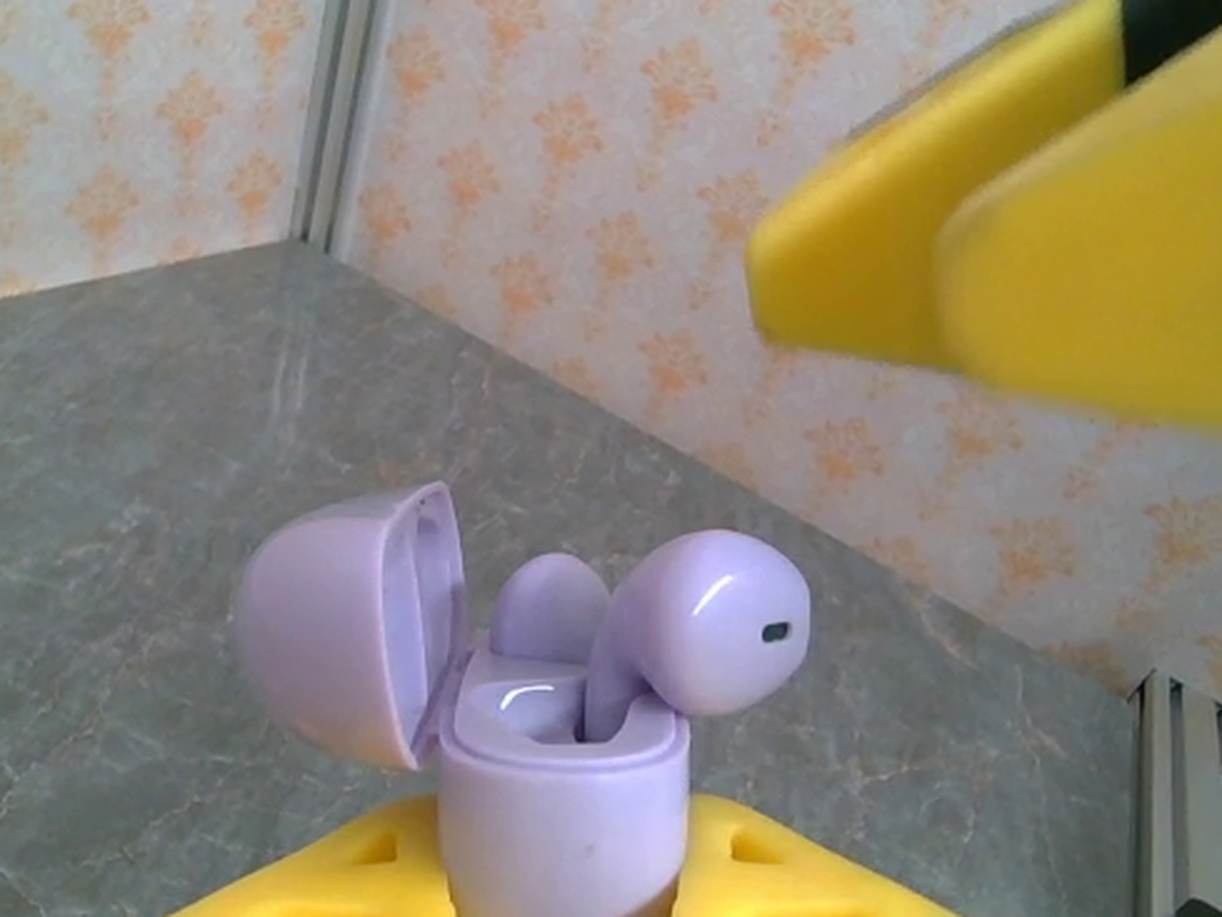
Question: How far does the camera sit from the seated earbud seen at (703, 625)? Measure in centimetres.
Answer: About 7.5 centimetres

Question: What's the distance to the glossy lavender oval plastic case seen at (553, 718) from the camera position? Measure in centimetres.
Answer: About 8.2 centimetres

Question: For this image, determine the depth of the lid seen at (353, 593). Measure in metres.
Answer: About 0.075 metres

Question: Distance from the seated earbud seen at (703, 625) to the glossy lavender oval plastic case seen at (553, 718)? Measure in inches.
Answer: About 0.6 inches

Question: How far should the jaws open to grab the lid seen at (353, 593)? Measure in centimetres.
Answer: About 2.0 centimetres

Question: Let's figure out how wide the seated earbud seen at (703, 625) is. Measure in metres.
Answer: About 0.018 metres

